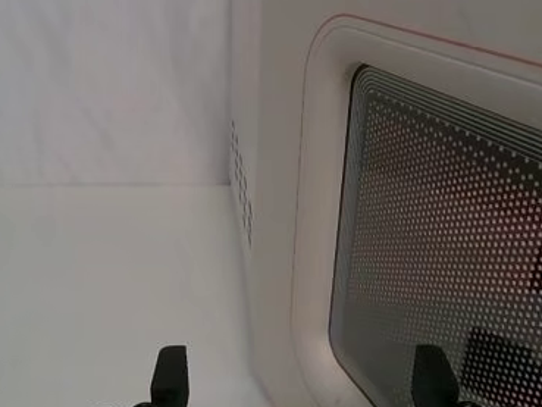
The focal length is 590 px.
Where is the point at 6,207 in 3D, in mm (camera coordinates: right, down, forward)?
(-234, 4, 514)

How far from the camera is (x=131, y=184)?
1.889 ft

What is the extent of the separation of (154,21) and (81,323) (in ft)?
0.896

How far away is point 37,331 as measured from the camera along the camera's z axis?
362 millimetres

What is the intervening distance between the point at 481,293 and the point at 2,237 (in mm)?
406

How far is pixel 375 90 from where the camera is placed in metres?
0.197

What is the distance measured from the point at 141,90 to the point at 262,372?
0.316m

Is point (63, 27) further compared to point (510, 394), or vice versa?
point (63, 27)

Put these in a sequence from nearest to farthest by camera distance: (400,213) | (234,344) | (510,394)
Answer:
(510,394) → (400,213) → (234,344)

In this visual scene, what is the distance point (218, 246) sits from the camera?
1.535 feet

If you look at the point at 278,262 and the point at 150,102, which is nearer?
the point at 278,262

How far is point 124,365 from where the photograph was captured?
1.105 feet

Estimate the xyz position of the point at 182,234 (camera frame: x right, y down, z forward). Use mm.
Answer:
(-73, 25, 484)

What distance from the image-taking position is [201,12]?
19.91 inches

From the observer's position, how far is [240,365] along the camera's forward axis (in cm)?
34.0

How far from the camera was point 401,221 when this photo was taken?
0.642 ft

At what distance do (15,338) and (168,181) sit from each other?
0.830ft

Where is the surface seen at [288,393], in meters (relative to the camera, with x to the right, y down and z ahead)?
(0.008, 0.091, 0.286)

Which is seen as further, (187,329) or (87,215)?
(87,215)

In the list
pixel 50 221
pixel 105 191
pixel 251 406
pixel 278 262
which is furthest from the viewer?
pixel 105 191

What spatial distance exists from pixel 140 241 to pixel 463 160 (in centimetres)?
34.7

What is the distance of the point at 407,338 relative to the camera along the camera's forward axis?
0.668ft

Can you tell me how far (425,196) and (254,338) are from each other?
0.521 feet
